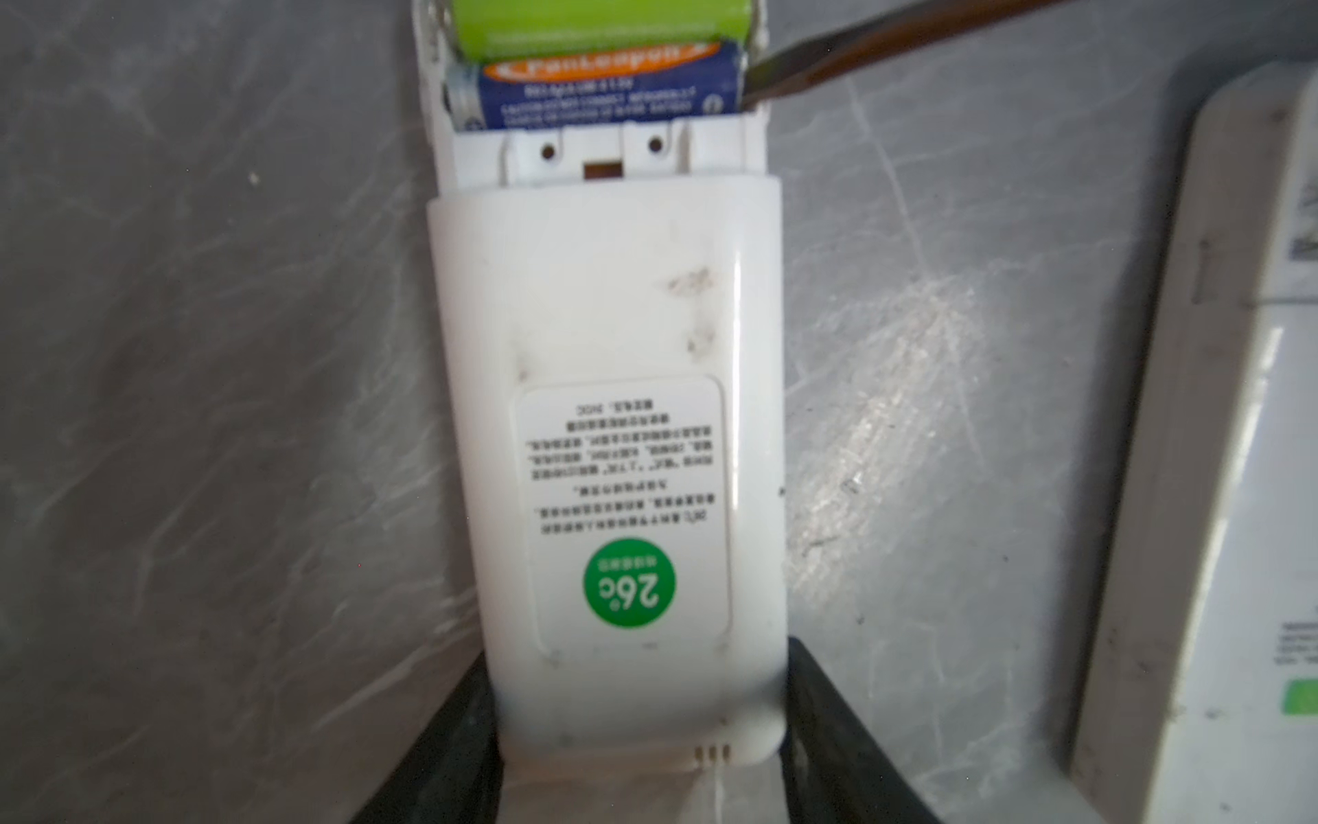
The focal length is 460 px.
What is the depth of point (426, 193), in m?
0.082
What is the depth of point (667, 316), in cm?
6.9
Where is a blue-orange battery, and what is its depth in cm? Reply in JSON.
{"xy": [684, 78], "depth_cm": 6.8}
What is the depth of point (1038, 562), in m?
0.096
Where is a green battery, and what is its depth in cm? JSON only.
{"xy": [501, 29], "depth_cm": 6.7}
